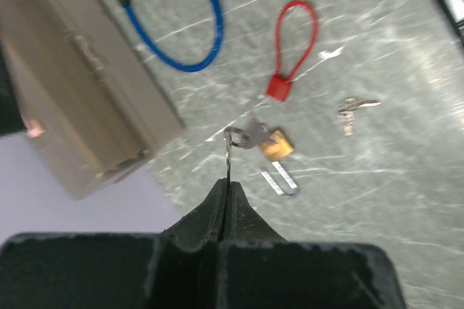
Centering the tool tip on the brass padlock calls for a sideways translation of 2.5 inches right.
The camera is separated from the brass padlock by 19.3 inches.
